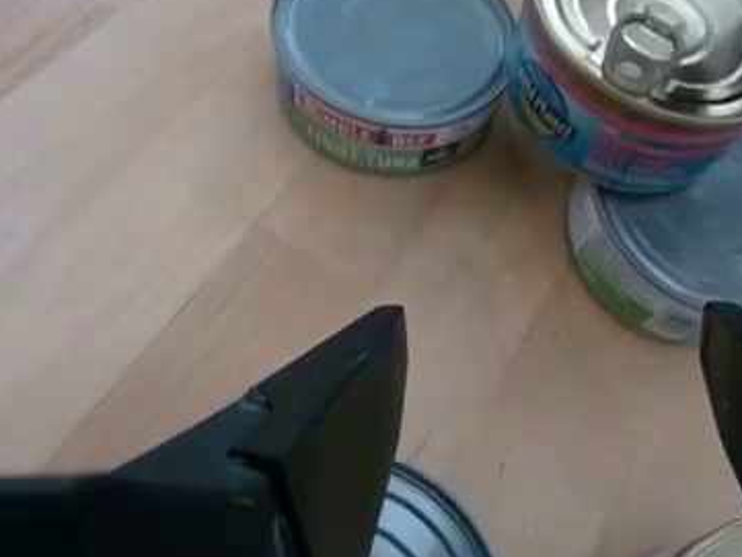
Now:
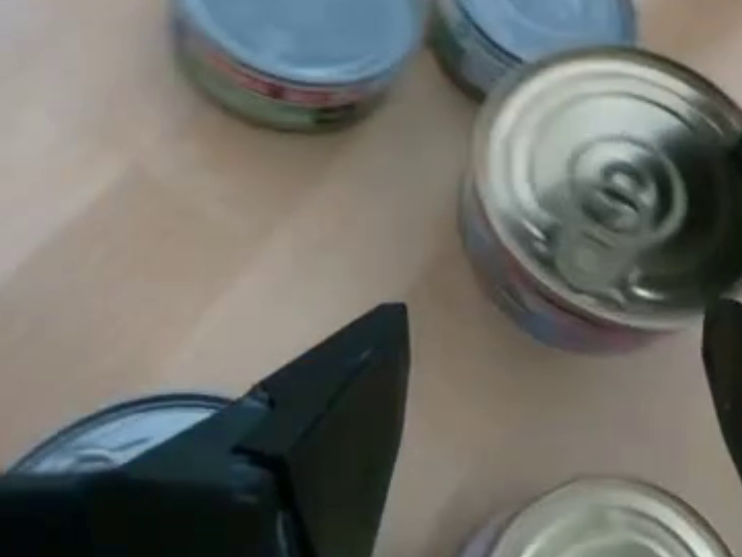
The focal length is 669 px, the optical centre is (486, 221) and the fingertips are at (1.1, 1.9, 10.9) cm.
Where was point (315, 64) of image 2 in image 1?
[415, 107]
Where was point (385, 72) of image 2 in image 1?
[483, 107]
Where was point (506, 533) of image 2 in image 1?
out of view
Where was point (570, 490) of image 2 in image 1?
[733, 531]
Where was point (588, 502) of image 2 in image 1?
out of view
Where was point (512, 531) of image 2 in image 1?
out of view
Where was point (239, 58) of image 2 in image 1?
[344, 110]
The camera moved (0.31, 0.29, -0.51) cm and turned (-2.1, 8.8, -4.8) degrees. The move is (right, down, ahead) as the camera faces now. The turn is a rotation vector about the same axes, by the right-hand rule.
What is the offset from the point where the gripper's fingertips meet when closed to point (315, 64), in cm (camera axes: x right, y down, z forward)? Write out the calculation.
Same point in image 1: (415, 107)
Lens distortion: small
With the camera's turn undone = (415, 107) rotated by (2.1, -8.8, 4.8) degrees = (319, 68)
Disparity in x = 319 - 315 = 4 px, too small to triangulate
Depth ≈ 21.5 cm
Right of the camera = (x - centre x) · depth / focal length = (315 - 486) · 21.5 / 669 = -5.5 cm
Down from the camera = (y - centre y) · depth / focal length = (64 - 221) · 21.5 / 669 = -5.0 cm
Offset = (right, down, depth) - fingertips = (-5.5, -5.0, 21.5) - (1.1, 1.9, 10.9) = (-6.6, -6.9, 10.6) cm
Would the fingertips close on that exact spot? no
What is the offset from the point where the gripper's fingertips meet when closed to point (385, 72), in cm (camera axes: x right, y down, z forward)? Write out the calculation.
Same point in image 1: (483, 107)
Lens distortion: small
With the camera's turn undone = (483, 107) rotated by (2.1, -8.8, 4.8) degrees = (390, 76)
Disparity in x = 390 - 385 = 5 px, too small to triangulate
Depth ≈ 22.8 cm
Right of the camera = (x - centre x) · depth / focal length = (385 - 486) · 22.8 / 669 = -3.4 cm
Down from the camera = (y - centre y) · depth / focal length = (72 - 221) · 22.8 / 669 = -5.1 cm
Offset = (right, down, depth) - fingertips = (-3.4, -5.1, 22.8) - (1.1, 1.9, 10.9) = (-4.5, -7.0, 11.9) cm
Would the fingertips close on that exact spot? no
